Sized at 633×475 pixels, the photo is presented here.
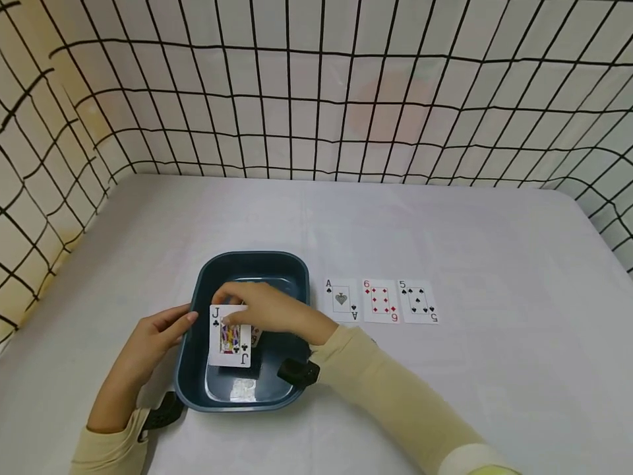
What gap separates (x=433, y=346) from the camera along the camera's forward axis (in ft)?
1.564

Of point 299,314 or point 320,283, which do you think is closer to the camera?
point 299,314

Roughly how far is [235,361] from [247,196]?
38.6 cm

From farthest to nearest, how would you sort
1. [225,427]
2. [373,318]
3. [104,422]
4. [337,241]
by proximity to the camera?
[337,241] → [373,318] → [225,427] → [104,422]

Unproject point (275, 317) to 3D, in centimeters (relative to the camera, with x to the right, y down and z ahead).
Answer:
(-4.7, 10.2, 36.4)

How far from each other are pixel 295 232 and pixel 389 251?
0.182 metres

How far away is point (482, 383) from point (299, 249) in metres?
0.359

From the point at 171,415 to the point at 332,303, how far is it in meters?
0.270

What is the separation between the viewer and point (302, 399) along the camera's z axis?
1.414 feet

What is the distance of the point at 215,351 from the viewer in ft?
1.356

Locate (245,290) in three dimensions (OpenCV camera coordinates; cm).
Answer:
(-8.7, 7.3, 39.2)

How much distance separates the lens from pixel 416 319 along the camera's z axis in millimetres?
505

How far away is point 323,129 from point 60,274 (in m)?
0.542

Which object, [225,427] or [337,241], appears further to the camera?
[337,241]

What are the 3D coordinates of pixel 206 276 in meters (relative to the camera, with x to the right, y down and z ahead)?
(-0.163, 0.064, 0.467)

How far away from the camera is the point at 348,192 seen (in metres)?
0.702

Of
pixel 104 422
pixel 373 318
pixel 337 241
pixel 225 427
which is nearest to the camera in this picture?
pixel 104 422

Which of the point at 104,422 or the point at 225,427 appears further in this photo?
the point at 225,427

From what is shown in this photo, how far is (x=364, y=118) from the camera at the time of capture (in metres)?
0.602

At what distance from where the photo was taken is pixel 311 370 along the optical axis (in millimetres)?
356

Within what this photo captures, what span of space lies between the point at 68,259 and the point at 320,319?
1.550 feet

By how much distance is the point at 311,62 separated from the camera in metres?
0.529

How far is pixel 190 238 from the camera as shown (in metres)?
0.594
